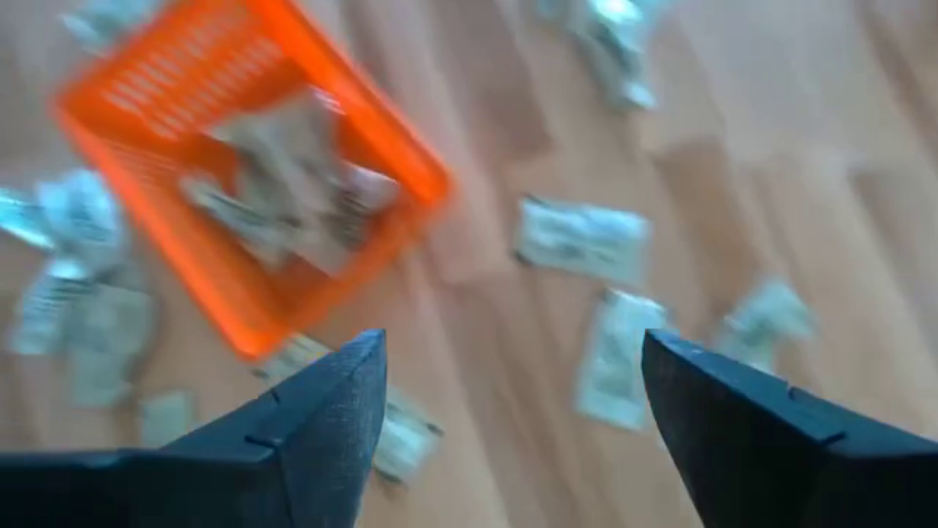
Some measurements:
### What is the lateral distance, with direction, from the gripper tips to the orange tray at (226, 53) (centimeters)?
left 13.9cm

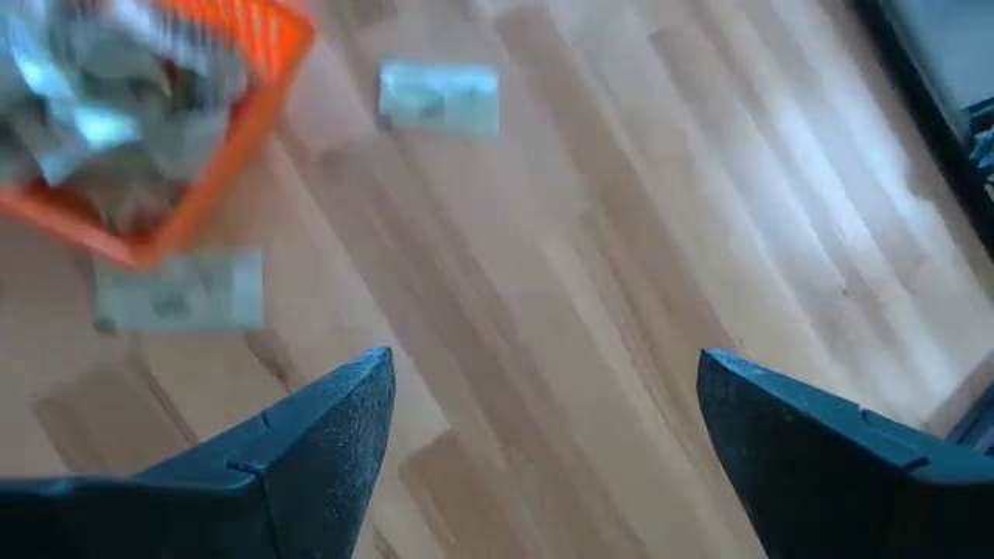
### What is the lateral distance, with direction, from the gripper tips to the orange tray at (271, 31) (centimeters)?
left 10.6cm

